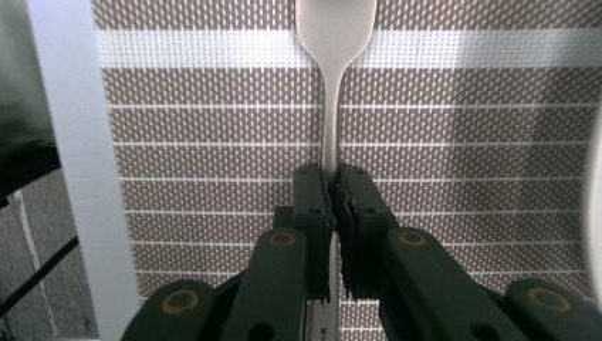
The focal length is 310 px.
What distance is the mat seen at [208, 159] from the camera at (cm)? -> 10.9 cm
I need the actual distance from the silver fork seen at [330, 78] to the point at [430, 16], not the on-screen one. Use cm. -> 4.1 cm
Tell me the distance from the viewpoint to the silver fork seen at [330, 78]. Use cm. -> 8.2 cm
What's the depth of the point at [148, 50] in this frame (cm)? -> 9.7 cm
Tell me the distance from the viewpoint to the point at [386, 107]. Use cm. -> 10.2 cm
